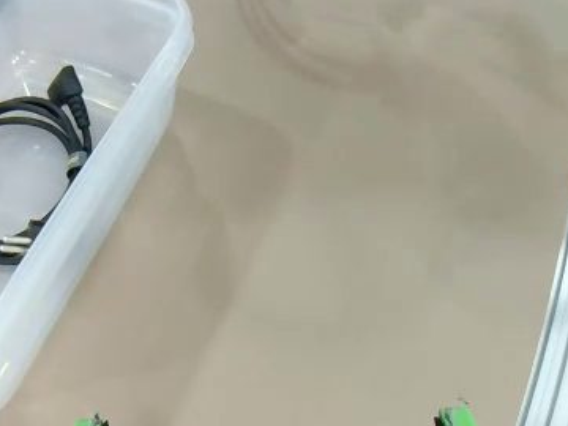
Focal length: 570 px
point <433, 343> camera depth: 0.412m.
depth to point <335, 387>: 0.388m.
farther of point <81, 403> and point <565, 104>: Point <565, 104>.
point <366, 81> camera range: 0.527m.
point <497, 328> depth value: 0.424m.
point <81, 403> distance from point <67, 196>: 0.151m.
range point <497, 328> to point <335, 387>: 0.142m.
